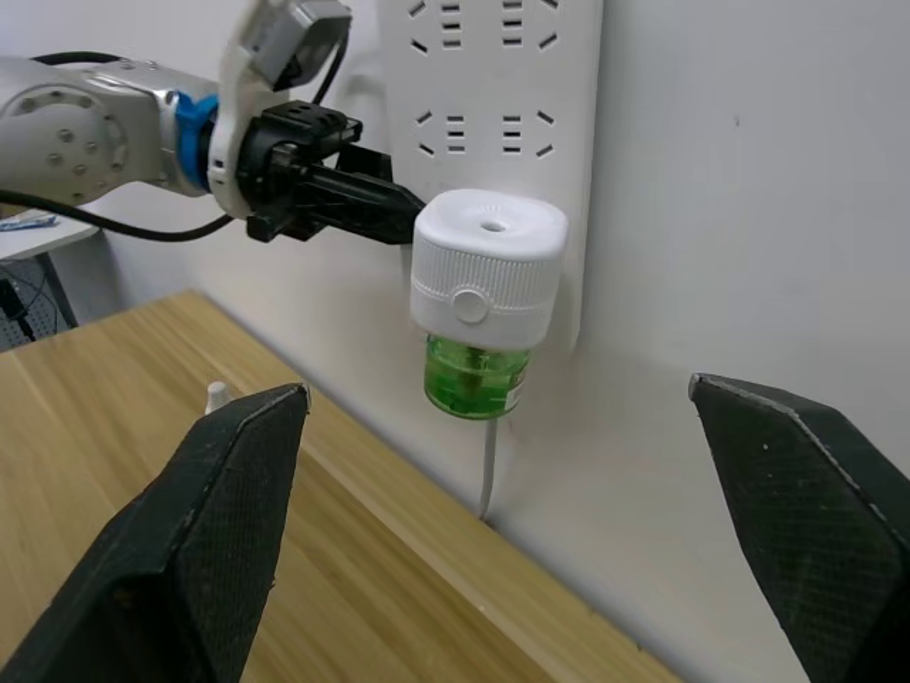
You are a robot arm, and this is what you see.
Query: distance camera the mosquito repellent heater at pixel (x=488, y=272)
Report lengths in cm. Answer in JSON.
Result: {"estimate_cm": 19.5}
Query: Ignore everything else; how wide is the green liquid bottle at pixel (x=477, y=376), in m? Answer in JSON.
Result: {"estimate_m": 0.041}
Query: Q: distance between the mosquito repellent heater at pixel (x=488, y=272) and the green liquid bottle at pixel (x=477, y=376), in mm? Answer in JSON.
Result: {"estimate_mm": 49}
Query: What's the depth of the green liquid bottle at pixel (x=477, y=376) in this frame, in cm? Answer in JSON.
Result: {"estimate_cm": 22.6}
